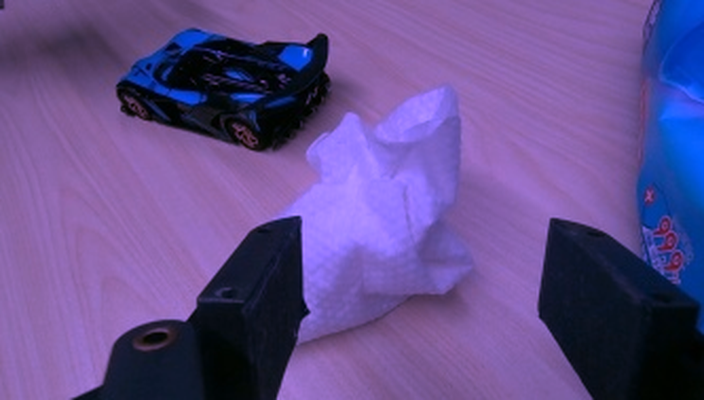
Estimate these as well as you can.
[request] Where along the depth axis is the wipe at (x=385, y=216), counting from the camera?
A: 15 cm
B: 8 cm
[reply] A
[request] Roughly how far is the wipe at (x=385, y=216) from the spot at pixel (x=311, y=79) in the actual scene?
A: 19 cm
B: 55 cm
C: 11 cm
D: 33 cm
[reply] C
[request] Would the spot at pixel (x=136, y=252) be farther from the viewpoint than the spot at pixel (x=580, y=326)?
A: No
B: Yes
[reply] B
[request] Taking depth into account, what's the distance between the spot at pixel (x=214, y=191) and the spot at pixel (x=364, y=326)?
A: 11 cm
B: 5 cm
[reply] A
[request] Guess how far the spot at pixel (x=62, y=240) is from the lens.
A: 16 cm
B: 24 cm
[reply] B
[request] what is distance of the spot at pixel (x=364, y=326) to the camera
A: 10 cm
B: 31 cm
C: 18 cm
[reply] C
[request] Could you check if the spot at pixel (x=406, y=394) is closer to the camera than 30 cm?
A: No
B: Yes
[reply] B
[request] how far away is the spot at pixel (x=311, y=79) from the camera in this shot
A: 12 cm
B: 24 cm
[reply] B
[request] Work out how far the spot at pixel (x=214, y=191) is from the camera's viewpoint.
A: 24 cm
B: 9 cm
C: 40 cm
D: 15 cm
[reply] A
